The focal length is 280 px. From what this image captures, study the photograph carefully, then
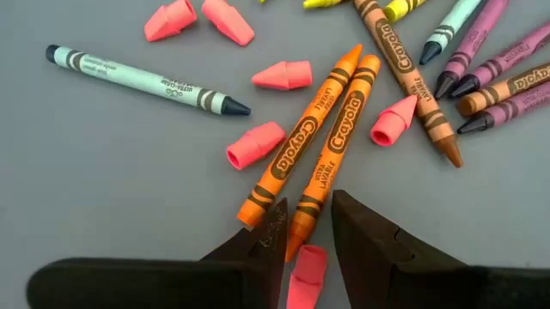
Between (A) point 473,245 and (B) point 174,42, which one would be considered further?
(B) point 174,42

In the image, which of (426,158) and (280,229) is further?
(426,158)

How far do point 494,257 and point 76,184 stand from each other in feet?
0.547

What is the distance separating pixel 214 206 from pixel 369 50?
9.8cm

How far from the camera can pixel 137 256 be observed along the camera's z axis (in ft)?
0.342

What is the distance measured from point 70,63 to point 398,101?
0.141 metres

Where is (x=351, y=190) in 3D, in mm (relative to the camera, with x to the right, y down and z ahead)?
(30, 13, 112)

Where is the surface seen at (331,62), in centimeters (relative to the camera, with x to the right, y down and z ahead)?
(2.4, -4.3, 12.7)

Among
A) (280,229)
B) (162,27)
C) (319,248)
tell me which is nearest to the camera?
(280,229)

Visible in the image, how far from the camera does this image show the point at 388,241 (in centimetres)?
6.7

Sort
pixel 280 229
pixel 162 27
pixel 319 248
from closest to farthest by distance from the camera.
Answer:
pixel 280 229 < pixel 319 248 < pixel 162 27

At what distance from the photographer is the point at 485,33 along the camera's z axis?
0.125m

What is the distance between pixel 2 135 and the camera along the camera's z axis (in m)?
0.117

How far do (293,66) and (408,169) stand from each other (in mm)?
64

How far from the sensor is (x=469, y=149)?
0.116 m

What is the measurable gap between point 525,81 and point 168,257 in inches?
6.43

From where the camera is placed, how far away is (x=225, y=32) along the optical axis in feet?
0.416

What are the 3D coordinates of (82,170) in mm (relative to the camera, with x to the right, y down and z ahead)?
(-80, 5, 113)

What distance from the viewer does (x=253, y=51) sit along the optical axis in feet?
0.419

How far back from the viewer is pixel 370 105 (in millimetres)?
121

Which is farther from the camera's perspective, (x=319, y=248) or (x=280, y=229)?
(x=319, y=248)

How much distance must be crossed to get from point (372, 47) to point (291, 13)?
4.2 cm

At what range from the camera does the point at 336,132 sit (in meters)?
0.110
